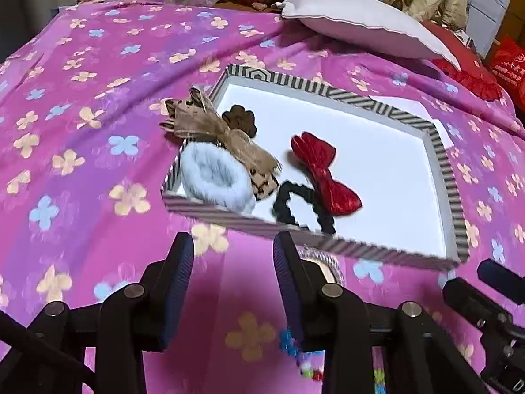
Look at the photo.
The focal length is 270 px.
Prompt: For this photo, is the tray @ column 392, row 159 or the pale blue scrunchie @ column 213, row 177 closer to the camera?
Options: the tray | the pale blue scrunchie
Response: the pale blue scrunchie

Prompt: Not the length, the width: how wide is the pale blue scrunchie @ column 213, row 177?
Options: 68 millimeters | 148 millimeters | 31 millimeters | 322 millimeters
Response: 68 millimeters

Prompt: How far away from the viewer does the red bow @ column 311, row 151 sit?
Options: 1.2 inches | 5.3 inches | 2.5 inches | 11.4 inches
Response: 11.4 inches

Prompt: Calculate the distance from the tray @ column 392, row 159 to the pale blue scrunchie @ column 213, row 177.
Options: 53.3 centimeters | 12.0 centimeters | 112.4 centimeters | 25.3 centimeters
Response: 25.3 centimeters

